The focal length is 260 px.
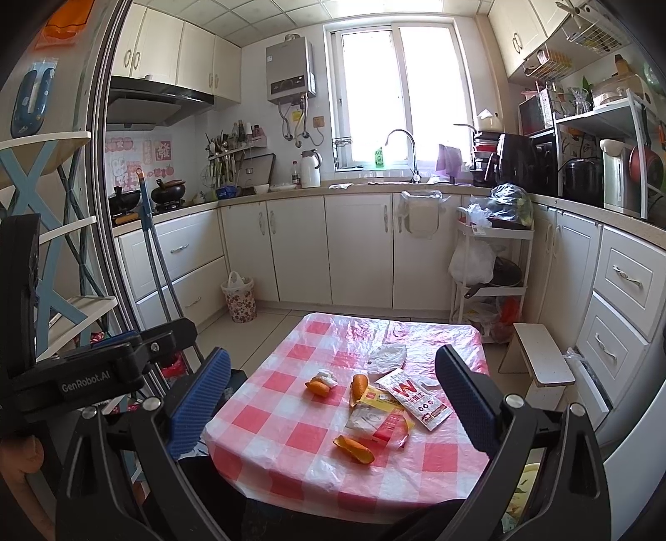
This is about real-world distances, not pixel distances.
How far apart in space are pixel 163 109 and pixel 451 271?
6.566 ft

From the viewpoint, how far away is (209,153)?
5.921 ft

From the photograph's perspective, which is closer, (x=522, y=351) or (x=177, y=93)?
(x=522, y=351)

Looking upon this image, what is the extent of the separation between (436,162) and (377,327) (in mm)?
1278

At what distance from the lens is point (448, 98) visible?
4.609 ft

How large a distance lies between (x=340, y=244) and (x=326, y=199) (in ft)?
0.88

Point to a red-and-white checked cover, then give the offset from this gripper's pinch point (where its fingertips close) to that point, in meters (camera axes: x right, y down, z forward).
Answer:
(291, 441), offset (-0.069, 0.228, 0.223)

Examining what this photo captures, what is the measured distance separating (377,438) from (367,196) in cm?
116.4

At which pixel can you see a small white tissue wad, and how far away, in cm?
(327,378), 48.3 cm

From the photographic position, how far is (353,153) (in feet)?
5.85

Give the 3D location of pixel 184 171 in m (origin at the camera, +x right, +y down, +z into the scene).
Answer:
(-1.246, -0.902, 1.750)

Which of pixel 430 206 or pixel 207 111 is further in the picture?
pixel 207 111

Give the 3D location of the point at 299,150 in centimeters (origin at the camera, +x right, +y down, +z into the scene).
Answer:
(-25.4, -98.2, 177.9)

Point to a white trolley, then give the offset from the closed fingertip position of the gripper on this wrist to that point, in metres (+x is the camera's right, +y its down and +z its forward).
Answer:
(498, 233), offset (0.695, -0.228, 0.776)

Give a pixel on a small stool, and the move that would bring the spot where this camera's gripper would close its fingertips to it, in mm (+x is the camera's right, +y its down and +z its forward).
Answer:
(541, 357), offset (718, 237, 505)

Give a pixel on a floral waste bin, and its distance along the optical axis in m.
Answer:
[239,299], 1.523 m

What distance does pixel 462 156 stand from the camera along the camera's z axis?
1.50m

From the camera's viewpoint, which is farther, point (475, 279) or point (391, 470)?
point (475, 279)

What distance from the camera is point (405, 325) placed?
0.67 m

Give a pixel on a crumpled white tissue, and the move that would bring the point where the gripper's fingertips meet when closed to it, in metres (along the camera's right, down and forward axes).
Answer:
(386, 355), offset (0.120, 0.137, 0.423)

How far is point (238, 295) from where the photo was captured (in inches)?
59.52

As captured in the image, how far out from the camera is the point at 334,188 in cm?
131.3

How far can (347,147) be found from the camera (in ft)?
5.84
